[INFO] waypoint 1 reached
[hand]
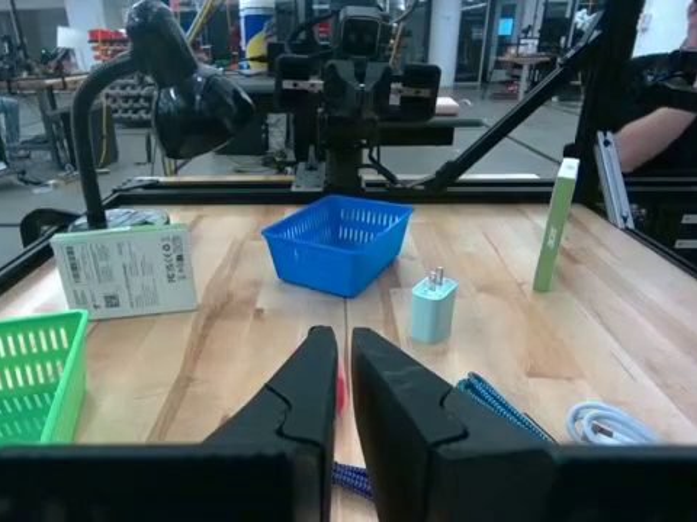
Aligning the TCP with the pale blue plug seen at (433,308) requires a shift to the right.
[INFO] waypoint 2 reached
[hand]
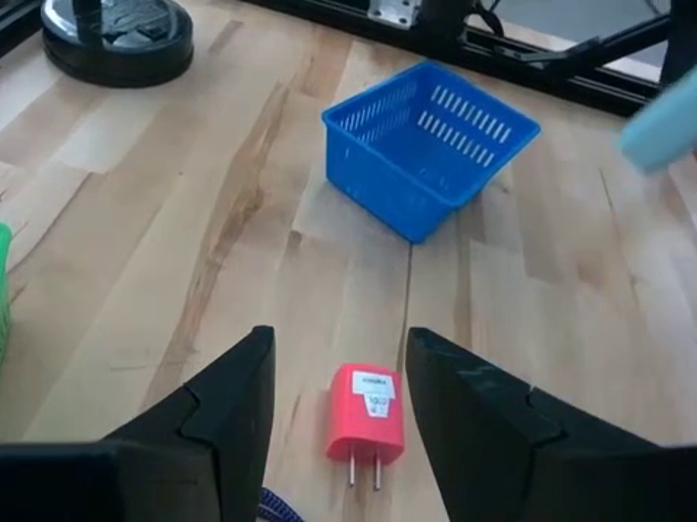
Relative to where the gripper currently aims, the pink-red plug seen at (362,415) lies 0.7 inches right and 3.2 inches down.
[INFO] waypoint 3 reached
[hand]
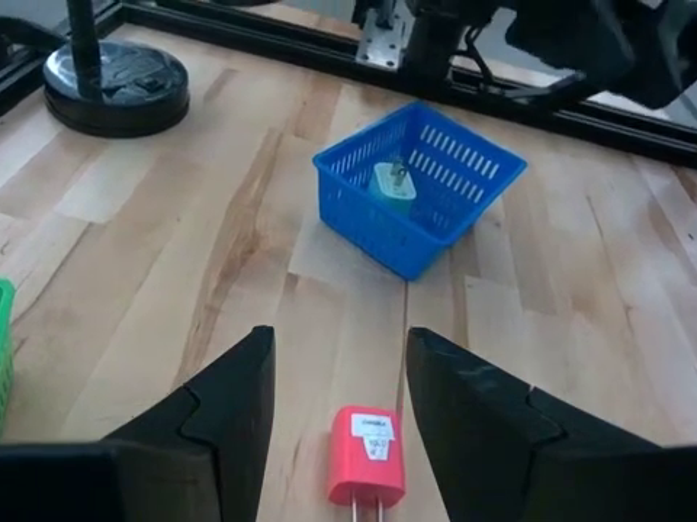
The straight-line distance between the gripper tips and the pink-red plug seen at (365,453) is 5.0 inches.
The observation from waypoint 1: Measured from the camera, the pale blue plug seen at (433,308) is 15.1 inches away.
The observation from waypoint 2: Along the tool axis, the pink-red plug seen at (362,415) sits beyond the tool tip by 3.2 inches.
